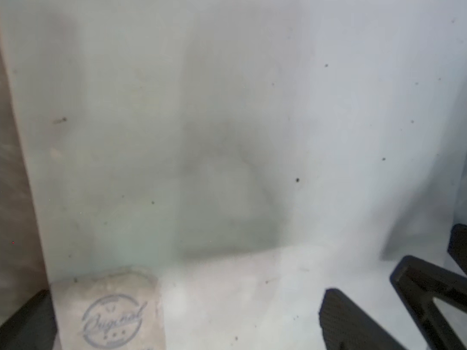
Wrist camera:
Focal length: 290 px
the label at pixel (107, 308) lateral position vs fingertips: Left by 3.0 cm
the label at pixel (107, 308) camera depth: 10.3 cm
